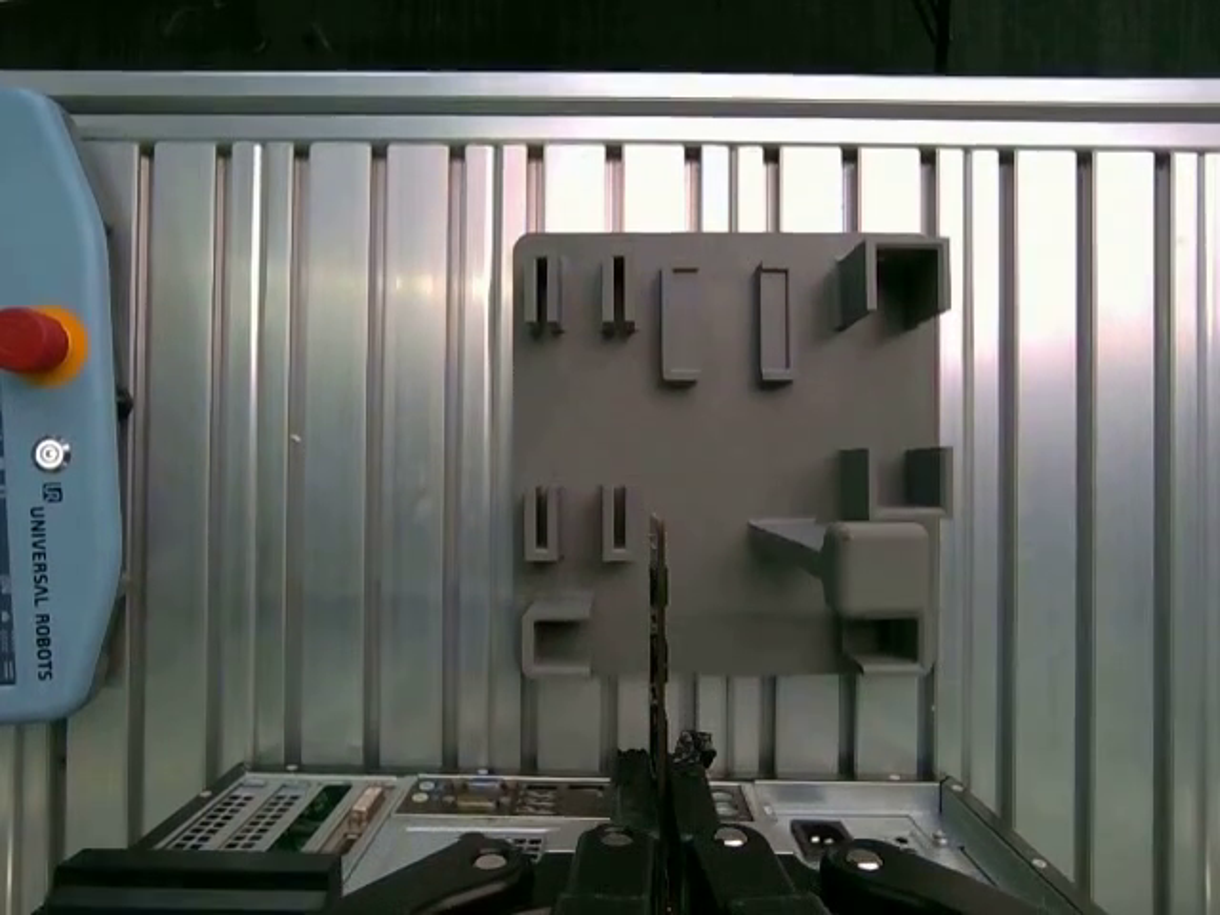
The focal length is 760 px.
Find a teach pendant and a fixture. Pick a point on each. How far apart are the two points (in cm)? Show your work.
Teach pendant: at (48, 422), depth ≈ 33.9 cm
Fixture: at (734, 422), depth ≈ 36.8 cm
Difference across the image ≈ 31.5 cm
Depth difference = 36.8 - 33.9 = 2.9 cm
Straight-line distance = sqrt(difference across the image^2 + depth difference^2) = sqrt(31.5^2 + 2.9^2) = 31.6 cm
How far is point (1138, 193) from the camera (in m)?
0.377
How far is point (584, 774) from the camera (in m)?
0.369
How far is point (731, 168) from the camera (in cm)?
37.9
